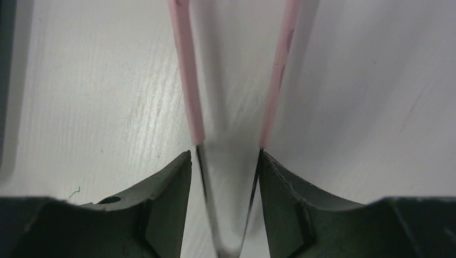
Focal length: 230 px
> What's the remaining forward stroke to the tweezers? (in millimetres) No need to be exact.
Around 54 mm.
> Where does the tweezers sit laterally compared with the fingertips? (in millimetres) No need to be exact.
Left by 25 mm.
